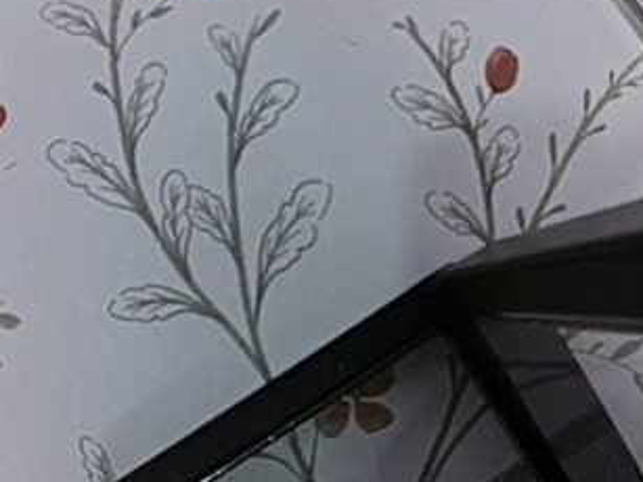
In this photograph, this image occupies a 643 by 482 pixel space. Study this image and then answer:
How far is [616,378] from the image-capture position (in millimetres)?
110

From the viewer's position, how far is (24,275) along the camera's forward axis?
109mm

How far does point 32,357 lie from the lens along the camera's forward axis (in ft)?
0.354

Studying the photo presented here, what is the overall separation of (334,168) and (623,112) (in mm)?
51

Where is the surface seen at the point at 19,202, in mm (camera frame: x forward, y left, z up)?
(110, 49, 7)

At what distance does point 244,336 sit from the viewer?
109mm

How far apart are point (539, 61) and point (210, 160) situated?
0.187ft

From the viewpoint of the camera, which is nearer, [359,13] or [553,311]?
[553,311]

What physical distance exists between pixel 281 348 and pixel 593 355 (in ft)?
0.166

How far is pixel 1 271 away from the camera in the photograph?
109 millimetres

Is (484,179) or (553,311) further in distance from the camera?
(484,179)

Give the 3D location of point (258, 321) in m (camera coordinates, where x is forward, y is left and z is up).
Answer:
(0.109, 0.010, -0.012)

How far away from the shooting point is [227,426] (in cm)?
10.7

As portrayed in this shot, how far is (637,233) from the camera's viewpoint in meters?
0.055

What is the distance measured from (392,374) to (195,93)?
5.4 cm

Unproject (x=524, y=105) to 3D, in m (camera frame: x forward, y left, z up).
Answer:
(0.114, -0.033, 0.023)

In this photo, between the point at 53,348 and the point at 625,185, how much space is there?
9.8 cm

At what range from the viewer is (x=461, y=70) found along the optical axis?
11.4cm

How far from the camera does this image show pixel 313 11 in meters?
0.114

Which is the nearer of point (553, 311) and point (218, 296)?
point (553, 311)

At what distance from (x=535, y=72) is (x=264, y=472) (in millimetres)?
79
